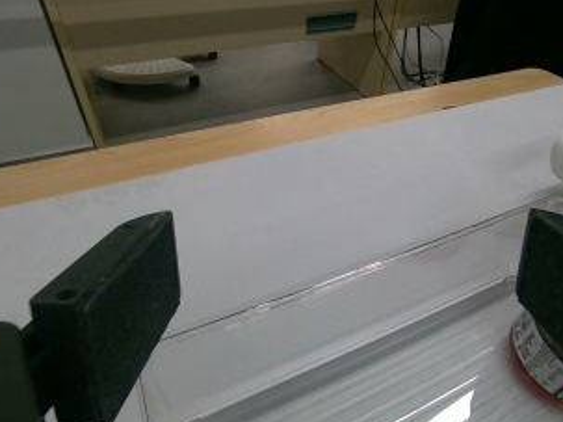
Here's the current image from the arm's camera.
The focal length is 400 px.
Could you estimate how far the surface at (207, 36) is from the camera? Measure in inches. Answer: That's 52.7 in.
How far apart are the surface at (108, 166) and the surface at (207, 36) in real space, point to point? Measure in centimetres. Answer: About 106.1 cm.
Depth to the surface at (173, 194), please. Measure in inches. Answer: It's 14.3 in away.
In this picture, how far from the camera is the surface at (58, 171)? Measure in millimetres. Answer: Maybe 414 mm.
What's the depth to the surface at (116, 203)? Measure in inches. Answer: It's roughly 13.9 in from the lens.
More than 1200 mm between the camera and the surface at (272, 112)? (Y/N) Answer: Y
